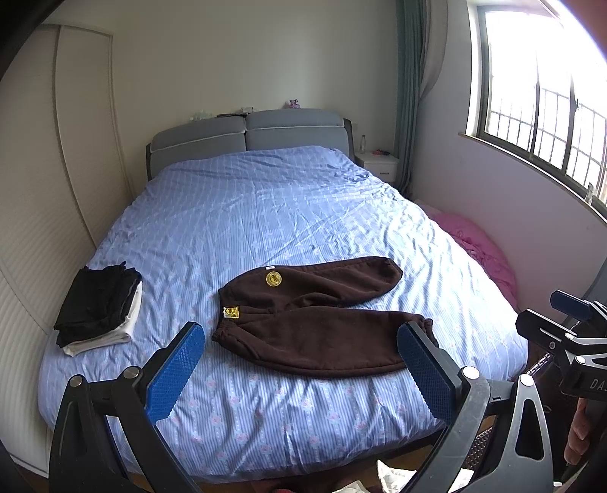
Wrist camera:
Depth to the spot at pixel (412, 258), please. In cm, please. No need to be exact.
76
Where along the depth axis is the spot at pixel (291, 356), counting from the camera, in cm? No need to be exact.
48
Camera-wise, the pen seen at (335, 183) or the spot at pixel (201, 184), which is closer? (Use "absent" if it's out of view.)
absent
